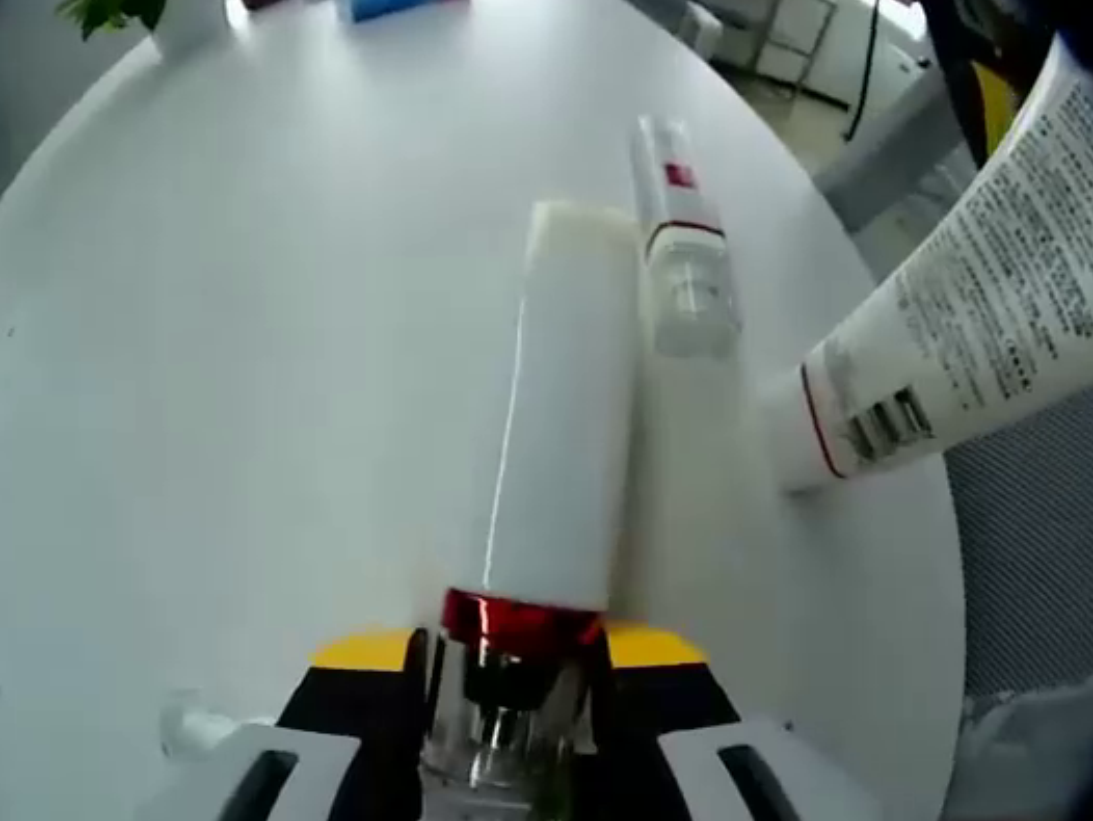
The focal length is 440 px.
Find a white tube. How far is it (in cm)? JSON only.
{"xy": [557, 506], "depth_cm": 10.1}
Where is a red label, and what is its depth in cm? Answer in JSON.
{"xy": [678, 173], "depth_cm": 14.0}
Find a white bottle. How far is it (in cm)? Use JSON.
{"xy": [686, 260], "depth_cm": 13.4}
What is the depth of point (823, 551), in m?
0.12
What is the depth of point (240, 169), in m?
0.19
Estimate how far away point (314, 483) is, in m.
0.14
